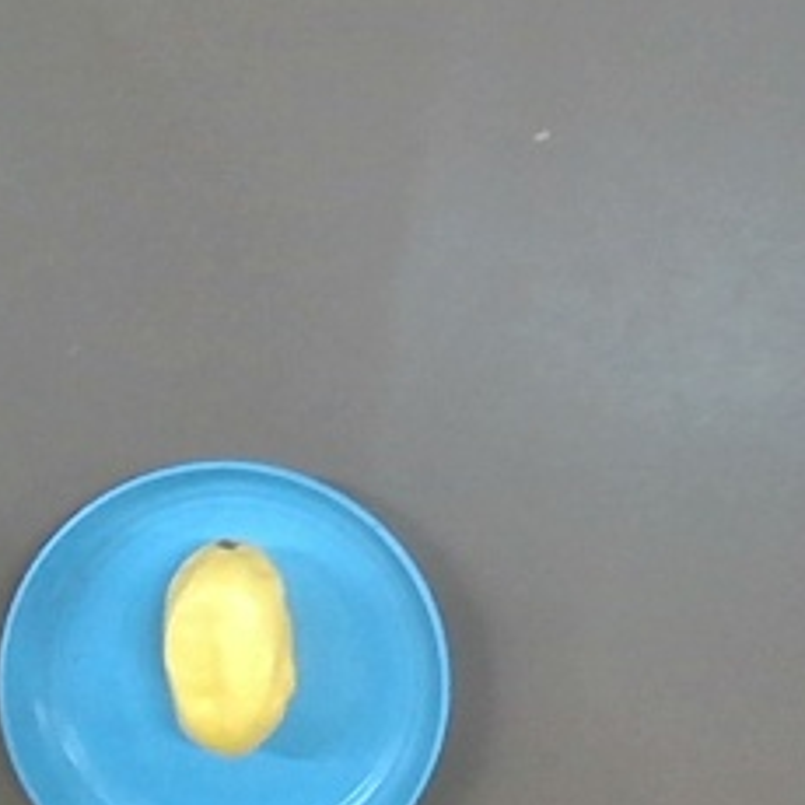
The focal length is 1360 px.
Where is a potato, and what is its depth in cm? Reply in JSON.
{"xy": [225, 652], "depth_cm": 55.5}
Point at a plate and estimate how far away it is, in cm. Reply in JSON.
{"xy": [372, 701], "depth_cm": 61.3}
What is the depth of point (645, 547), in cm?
62.2
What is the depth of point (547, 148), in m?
0.611
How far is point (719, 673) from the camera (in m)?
0.626
